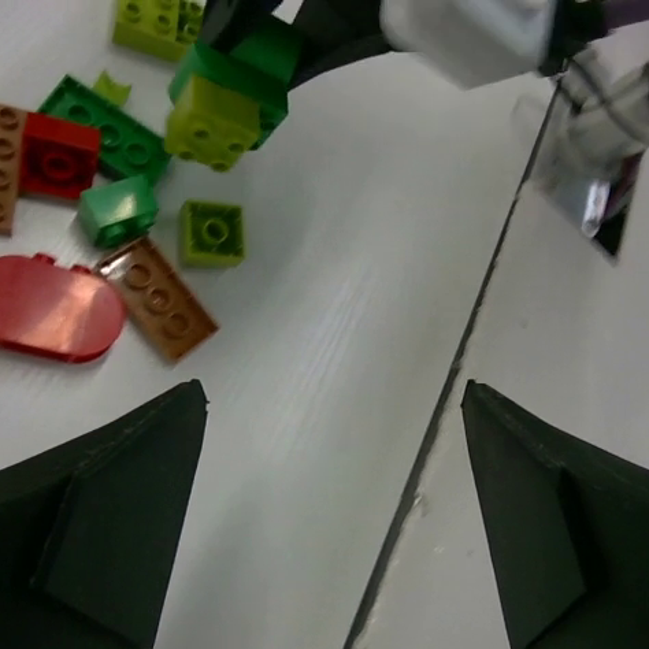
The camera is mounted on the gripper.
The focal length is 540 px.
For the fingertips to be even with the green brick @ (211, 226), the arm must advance 15.4 centimetres.
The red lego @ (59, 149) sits 19.5 centimetres from the gripper's fingertips.
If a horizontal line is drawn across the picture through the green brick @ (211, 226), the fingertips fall below it.
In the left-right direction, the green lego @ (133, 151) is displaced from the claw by 11.2 centimetres left.
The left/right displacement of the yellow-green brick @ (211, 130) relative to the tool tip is 5.3 centimetres left.
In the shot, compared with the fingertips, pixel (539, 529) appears lower.
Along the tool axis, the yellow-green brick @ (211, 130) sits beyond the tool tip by 12.9 centimetres.
